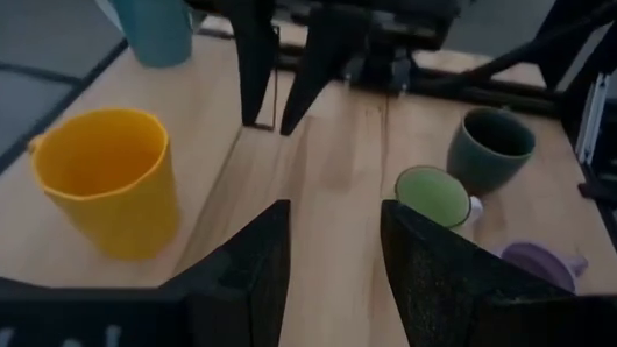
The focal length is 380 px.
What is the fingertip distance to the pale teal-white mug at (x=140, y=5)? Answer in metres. 0.409 m
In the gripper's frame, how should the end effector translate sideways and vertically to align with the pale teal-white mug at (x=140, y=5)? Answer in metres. left: 0.197 m, up: 0.070 m
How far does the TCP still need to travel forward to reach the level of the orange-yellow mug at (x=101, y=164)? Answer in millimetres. 185 mm
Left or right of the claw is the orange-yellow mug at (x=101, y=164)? left
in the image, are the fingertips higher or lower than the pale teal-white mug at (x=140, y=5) lower
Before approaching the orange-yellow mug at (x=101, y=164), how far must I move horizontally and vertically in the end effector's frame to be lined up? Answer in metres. left: 0.177 m, down: 0.055 m
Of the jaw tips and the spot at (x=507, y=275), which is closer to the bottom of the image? the spot at (x=507, y=275)
